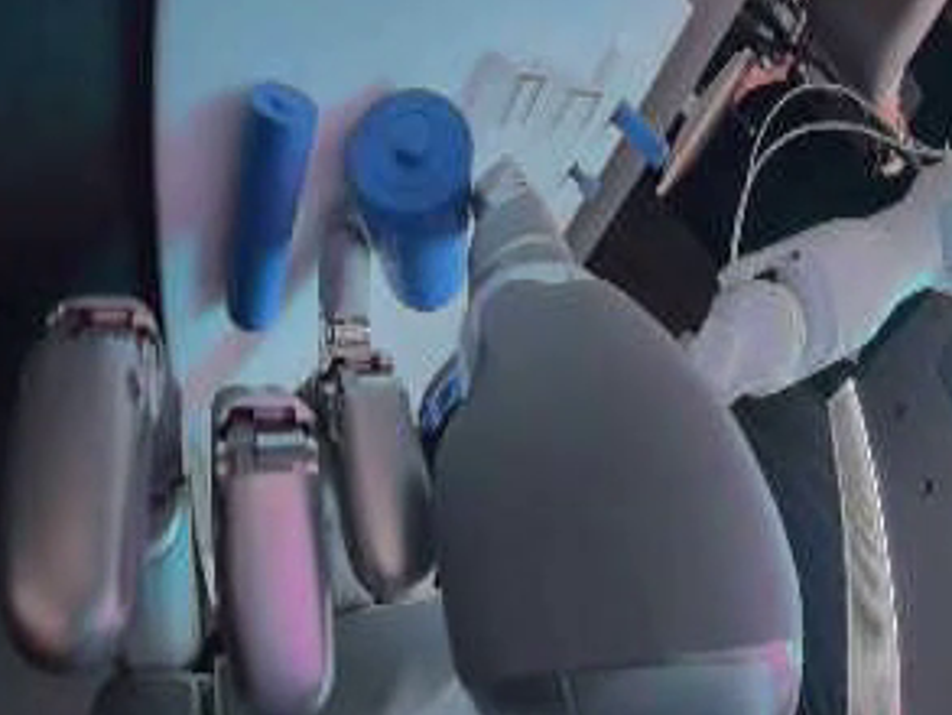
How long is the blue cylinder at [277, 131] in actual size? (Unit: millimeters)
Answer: 53 mm.
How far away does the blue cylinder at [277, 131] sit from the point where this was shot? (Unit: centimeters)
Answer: 8.5 cm.
